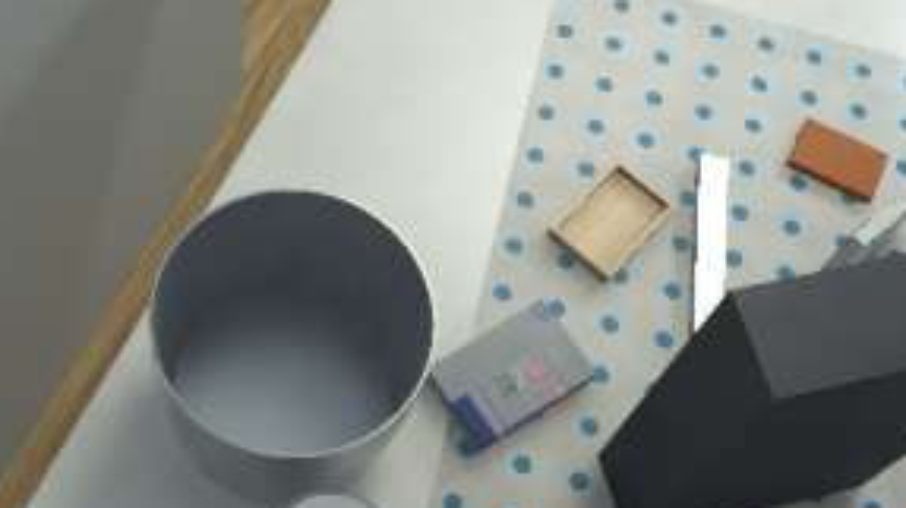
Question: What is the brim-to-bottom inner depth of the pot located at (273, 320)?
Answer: 116 millimetres.

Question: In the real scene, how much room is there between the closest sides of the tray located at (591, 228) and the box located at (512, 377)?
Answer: 41 millimetres.

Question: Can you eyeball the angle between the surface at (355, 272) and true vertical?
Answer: 5 deg.

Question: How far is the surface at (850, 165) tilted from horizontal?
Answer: 1 deg.

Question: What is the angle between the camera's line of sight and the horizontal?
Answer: 64 deg.

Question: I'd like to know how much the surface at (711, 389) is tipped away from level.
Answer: 90 deg.

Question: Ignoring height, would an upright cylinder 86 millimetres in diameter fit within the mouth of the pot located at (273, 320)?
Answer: Yes.

